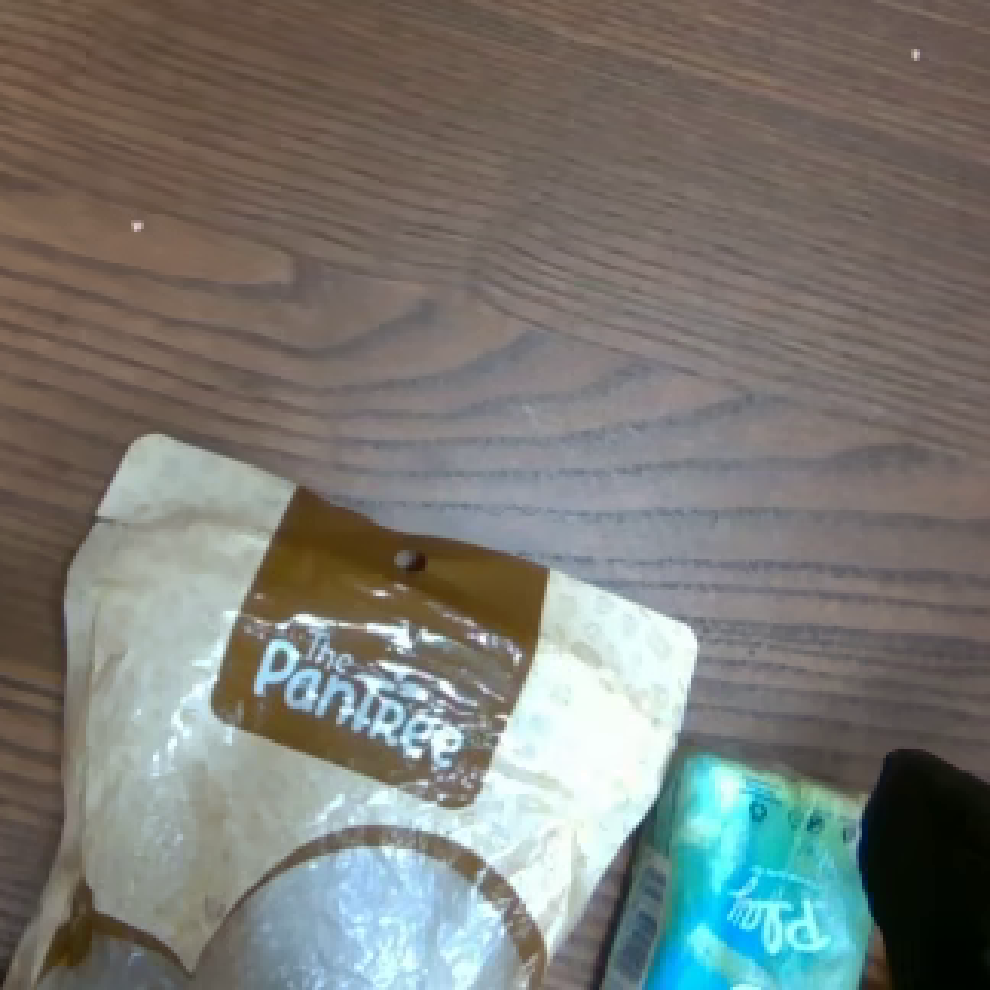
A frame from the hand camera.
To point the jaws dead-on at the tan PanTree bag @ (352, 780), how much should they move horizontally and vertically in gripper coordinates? Left 0.2 inches / down 3.8 inches.
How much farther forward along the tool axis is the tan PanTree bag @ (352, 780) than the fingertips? 3.9 inches.
